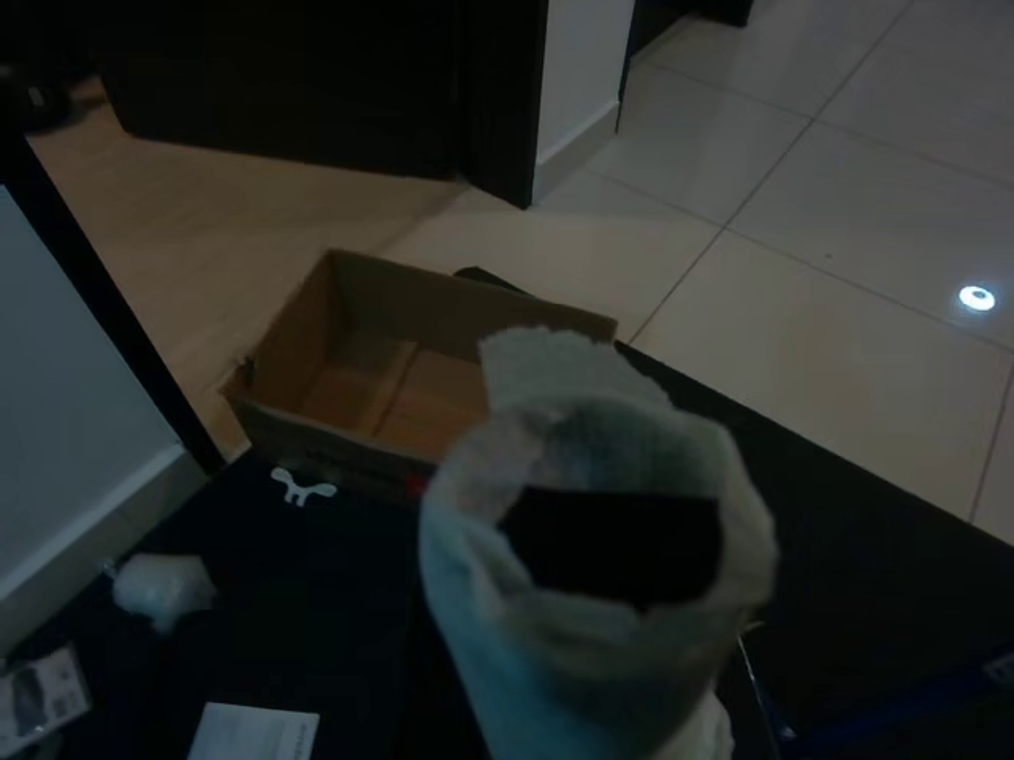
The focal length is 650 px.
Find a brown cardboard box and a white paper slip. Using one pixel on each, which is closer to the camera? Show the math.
Brown cardboard box: at (360, 387), depth ≈ 101.0 cm
White paper slip: at (233, 732), depth ≈ 68.7 cm
Compare the depths: 68.7 < 101.0
Closer to the camera: white paper slip
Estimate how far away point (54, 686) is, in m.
0.699
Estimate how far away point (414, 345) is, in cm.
106.9
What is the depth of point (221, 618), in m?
0.761
